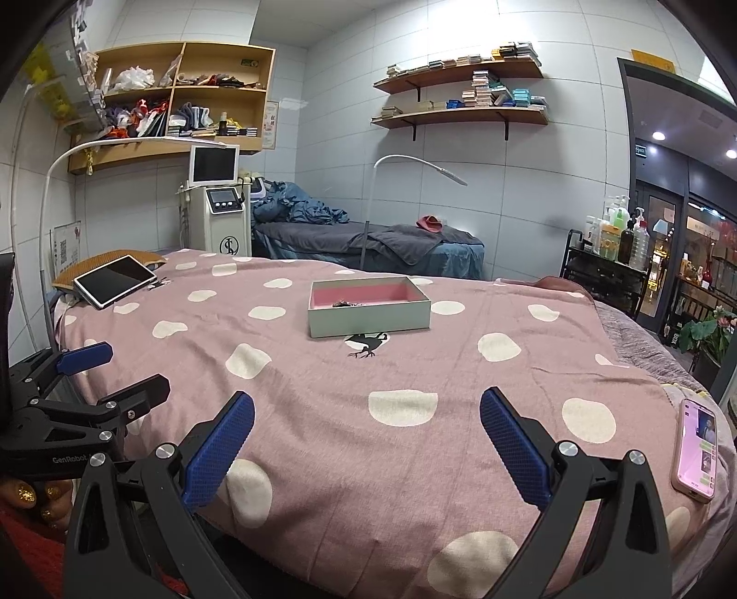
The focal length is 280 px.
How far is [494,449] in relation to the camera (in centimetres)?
20.5

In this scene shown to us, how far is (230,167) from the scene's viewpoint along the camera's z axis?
5.075 feet

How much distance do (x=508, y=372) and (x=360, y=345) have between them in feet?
0.705

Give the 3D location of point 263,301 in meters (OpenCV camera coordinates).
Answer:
(-0.218, -0.020, 0.563)

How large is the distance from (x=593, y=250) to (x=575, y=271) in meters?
0.122

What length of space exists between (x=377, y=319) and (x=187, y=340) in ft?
1.003

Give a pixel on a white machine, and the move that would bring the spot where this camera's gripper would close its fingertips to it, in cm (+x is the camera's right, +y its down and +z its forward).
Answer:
(221,217), offset (-87.0, -58.9, 132.2)

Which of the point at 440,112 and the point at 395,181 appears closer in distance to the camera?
the point at 440,112

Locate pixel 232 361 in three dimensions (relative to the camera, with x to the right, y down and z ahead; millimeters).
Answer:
(-177, 66, 335)

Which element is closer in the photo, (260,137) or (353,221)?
(260,137)

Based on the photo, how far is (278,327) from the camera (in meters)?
0.455

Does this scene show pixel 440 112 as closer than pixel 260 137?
Yes

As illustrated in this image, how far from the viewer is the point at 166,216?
1580mm

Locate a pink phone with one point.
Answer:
(697, 449)

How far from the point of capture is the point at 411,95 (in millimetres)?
1600

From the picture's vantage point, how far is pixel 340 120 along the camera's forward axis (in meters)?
2.186

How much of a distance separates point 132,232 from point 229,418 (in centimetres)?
215.3

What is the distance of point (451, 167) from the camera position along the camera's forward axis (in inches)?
62.20

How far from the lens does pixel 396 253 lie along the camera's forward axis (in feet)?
3.777
